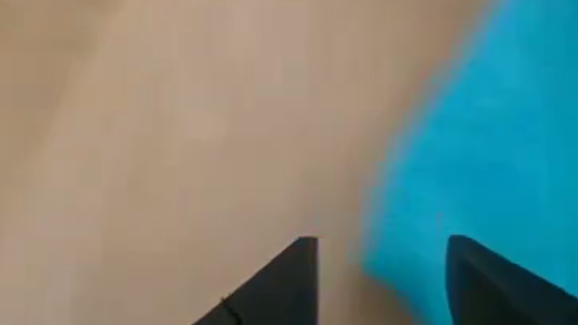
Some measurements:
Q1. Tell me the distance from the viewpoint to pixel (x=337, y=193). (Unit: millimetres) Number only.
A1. 150

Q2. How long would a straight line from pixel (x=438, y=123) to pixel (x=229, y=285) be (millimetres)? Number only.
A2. 76

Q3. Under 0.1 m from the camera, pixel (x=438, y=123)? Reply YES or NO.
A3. NO.

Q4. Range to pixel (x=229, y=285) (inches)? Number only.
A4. 5.5

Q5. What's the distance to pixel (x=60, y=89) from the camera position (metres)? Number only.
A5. 0.155

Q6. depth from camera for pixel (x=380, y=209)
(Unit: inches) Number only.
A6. 5.7

